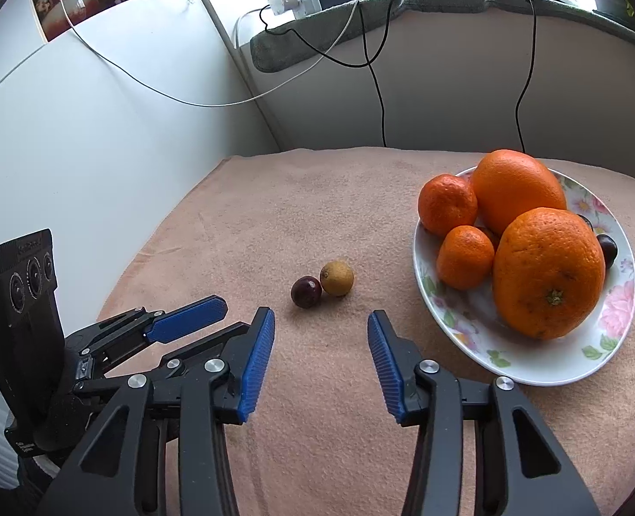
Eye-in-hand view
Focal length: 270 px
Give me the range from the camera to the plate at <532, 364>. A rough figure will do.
0.10 m
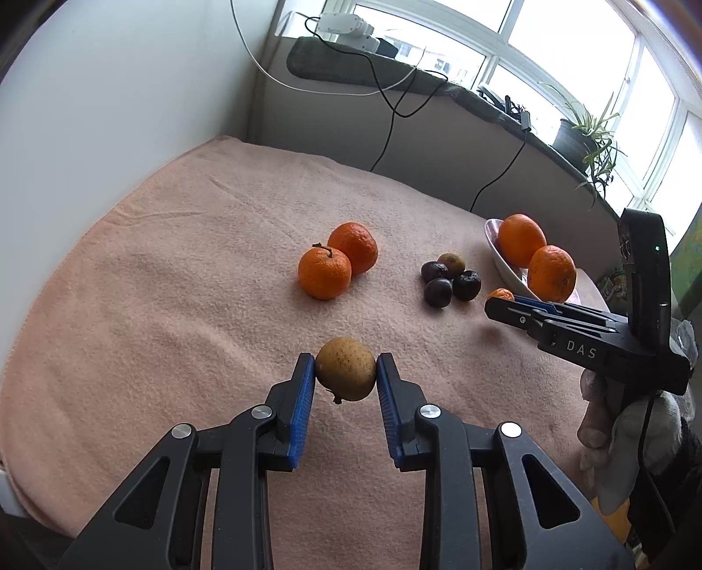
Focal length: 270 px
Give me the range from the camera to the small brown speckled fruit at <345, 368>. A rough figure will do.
0.11 m
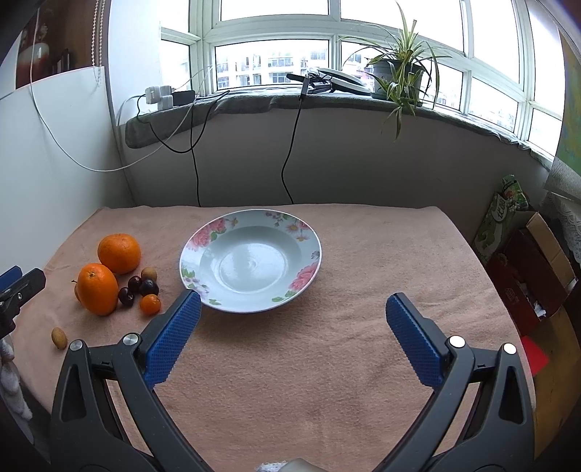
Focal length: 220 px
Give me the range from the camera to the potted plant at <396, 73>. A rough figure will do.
0.33 m
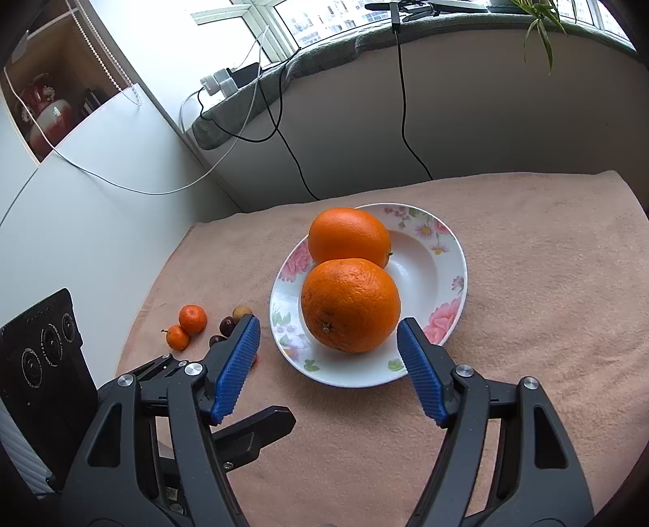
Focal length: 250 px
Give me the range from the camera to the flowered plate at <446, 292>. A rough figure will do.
0.17 m
